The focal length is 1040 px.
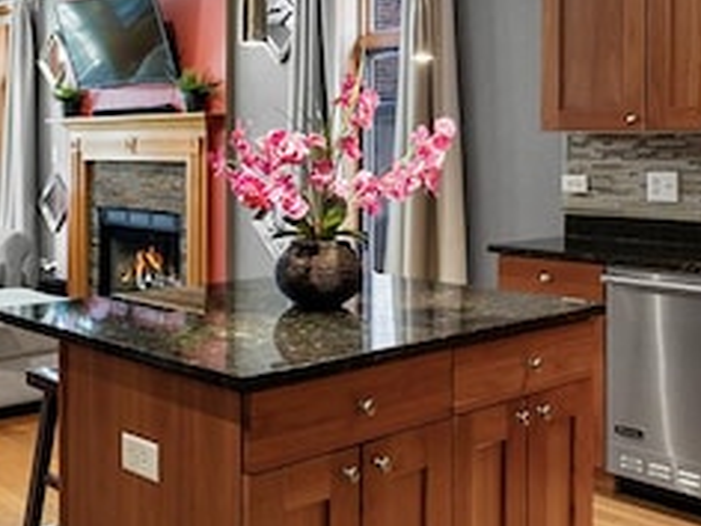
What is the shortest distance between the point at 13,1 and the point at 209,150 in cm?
264

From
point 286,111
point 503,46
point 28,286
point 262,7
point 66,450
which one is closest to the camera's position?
point 66,450

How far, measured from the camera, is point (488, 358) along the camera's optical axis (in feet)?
8.10

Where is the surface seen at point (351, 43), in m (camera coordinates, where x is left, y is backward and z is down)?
(0.00, -5.45, -1.16)

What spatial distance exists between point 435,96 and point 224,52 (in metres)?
1.73

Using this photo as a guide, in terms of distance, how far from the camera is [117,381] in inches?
84.7

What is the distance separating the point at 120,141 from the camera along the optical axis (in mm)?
6699

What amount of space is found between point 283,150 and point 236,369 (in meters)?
0.65

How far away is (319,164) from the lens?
2561 mm

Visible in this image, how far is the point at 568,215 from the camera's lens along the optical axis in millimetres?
4615

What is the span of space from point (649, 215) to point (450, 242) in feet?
2.85

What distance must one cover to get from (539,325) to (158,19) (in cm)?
433

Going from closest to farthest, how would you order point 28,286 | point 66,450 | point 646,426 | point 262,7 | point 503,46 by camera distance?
point 66,450 < point 262,7 < point 646,426 < point 503,46 < point 28,286

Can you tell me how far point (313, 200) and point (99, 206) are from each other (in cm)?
478

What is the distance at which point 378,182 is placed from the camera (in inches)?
98.2

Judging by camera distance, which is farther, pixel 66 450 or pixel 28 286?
pixel 28 286

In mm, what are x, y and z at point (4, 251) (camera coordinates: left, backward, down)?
(2288, -6651, -71)

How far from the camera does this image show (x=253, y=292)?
2.88m

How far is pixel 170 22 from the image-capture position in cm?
635

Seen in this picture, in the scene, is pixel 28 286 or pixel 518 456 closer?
pixel 518 456

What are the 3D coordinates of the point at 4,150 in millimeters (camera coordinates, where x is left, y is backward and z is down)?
(2731, -7870, -881)

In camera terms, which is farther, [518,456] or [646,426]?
[646,426]

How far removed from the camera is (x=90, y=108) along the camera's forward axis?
7.19 metres
